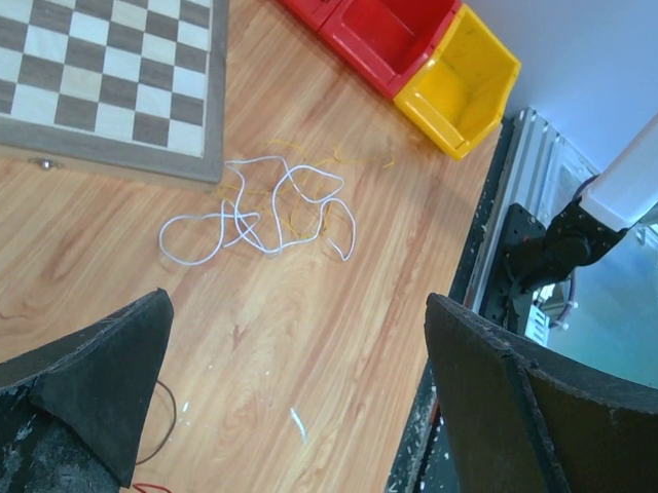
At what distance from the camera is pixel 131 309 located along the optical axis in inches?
4.59

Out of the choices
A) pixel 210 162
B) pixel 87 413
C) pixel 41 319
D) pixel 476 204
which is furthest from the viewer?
pixel 476 204

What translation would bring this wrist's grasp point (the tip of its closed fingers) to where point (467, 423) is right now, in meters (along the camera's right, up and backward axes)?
(0.046, -0.026, 0.034)

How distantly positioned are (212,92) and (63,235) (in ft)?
0.641

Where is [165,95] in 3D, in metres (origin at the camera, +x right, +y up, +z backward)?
(-0.154, 0.143, -0.408)

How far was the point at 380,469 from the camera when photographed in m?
0.436

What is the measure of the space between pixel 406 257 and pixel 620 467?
47.4 centimetres

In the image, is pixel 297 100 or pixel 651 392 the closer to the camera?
pixel 651 392

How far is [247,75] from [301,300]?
0.259 m

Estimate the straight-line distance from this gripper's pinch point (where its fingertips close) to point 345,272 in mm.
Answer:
336

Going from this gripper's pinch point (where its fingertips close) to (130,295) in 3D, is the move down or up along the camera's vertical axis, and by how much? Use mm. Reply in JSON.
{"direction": "down", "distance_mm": 23}

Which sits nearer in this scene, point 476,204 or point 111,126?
point 111,126

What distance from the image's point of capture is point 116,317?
4.34 inches

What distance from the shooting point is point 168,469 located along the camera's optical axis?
34.2cm

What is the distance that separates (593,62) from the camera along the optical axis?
26.70 inches

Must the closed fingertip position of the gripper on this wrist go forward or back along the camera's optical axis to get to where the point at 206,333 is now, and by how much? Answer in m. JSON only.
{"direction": "forward", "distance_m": 0.240}

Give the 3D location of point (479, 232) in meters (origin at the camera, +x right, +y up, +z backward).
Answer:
(0.203, 0.019, -0.619)

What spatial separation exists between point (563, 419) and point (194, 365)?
347mm

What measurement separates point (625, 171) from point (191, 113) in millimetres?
424

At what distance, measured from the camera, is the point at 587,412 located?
6.9cm

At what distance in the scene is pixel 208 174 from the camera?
0.407 metres

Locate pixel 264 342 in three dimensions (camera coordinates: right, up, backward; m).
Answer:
(-0.061, -0.090, -0.414)

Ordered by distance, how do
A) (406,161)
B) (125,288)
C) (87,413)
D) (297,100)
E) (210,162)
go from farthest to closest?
(406,161) > (297,100) > (210,162) > (125,288) > (87,413)

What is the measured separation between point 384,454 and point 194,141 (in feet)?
1.169

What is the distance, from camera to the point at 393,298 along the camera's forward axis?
0.505m

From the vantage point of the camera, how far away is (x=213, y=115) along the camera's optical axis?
42.8cm

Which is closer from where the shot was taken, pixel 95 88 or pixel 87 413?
pixel 87 413
